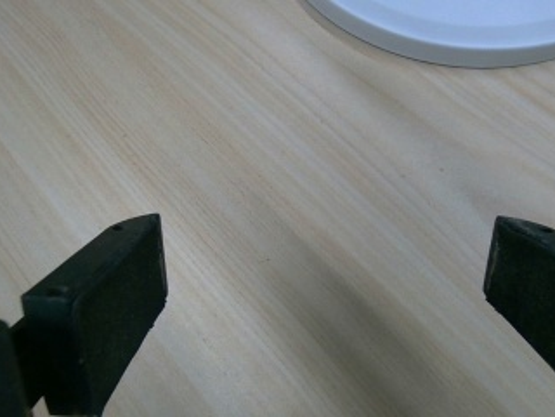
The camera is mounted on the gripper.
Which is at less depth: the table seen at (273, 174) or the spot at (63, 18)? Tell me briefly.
The table seen at (273, 174) sits closer.
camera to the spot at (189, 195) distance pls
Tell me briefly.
Around 16.8 centimeters.
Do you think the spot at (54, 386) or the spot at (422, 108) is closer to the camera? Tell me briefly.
The spot at (54, 386) is in front.
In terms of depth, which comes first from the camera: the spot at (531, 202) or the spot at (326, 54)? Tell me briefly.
Pretty sure it's the spot at (531, 202).
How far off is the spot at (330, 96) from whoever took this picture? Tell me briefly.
That's 17.0 centimeters.
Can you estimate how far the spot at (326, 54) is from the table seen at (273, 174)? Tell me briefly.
They're about 6.3 centimeters apart.
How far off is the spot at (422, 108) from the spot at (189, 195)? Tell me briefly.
Looks like 10.9 centimeters.
